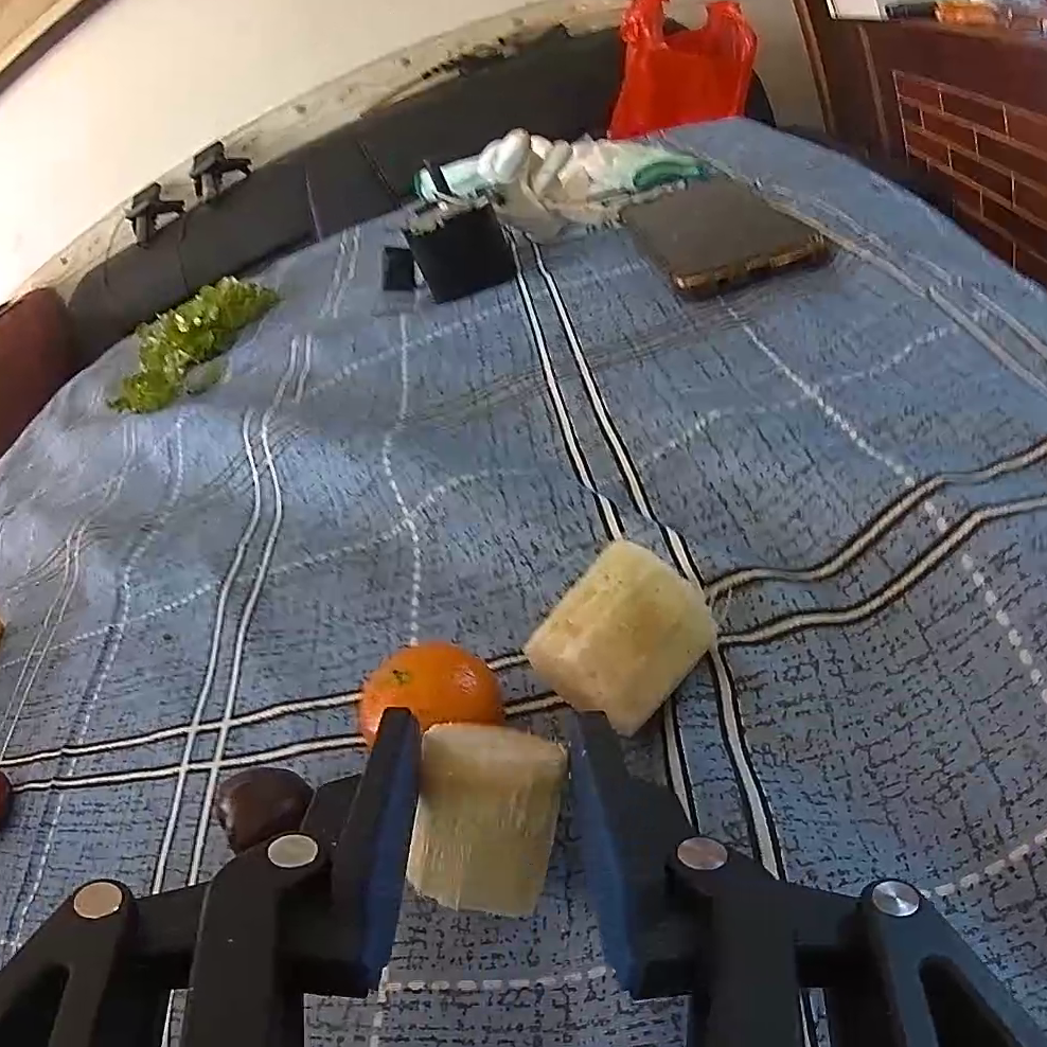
Q: What's the distance to the pale peeled chunk @ [630, 628] from the camera position?
A: Roughly 0.131 metres
Q: The pale peeled chunk @ [630, 628] width?
A: Roughly 0.035 metres
Q: Based on this photo, what's the distance between the pale peeled chunk @ [630, 628] and the red plastic bag @ [694, 73]?
A: Roughly 1.109 metres
